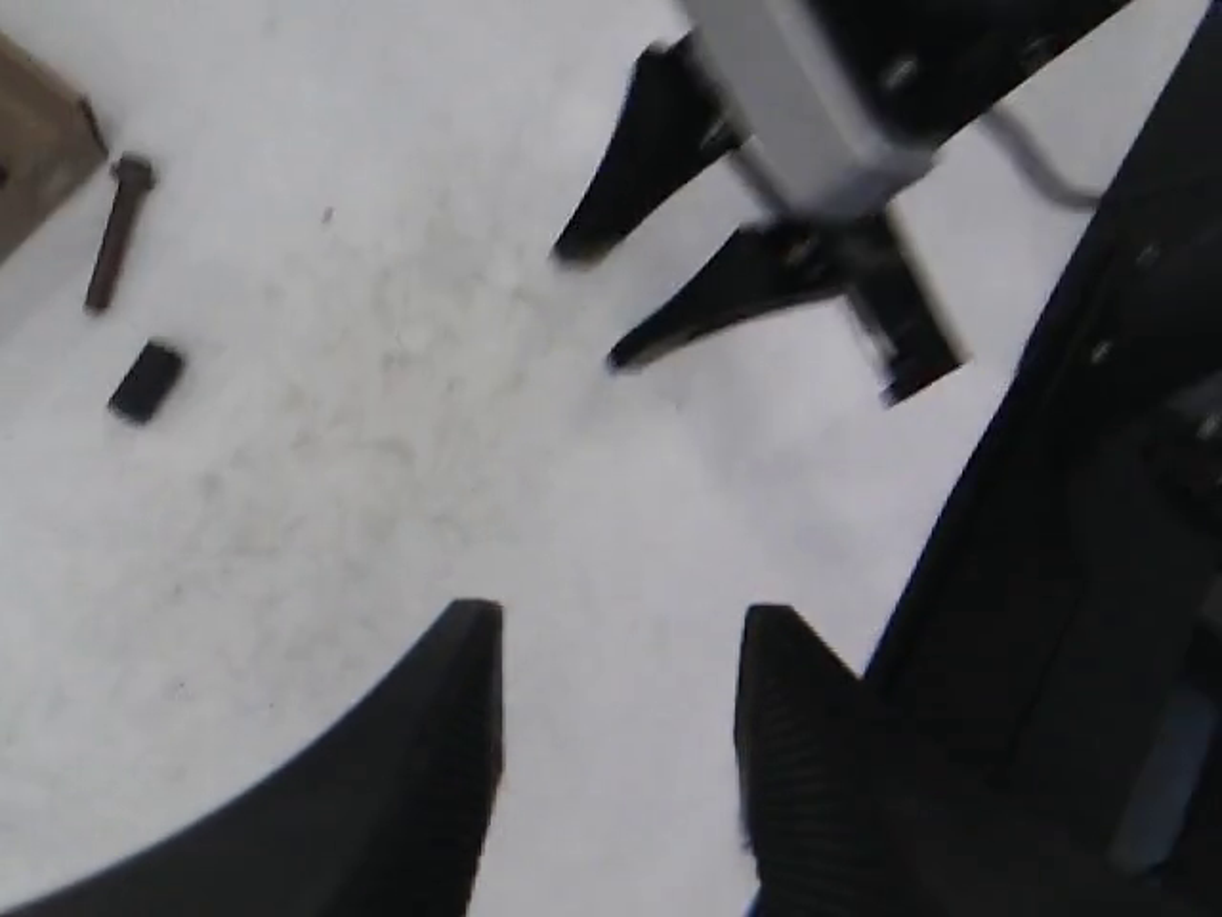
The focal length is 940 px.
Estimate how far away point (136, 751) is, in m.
0.38
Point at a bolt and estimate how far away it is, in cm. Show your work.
Pixel: (117, 234)
Endpoints: (106, 309), (136, 155)
Size in pixels = √((136 − 106)² + (309 − 155)²) = 157 px
True size ≈ 7.4 cm
Distance = focal length × true size / size in pixels = 940 × 7.4 / 157 = 44.3 cm
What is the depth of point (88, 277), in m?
0.42
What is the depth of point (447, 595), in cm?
41.6
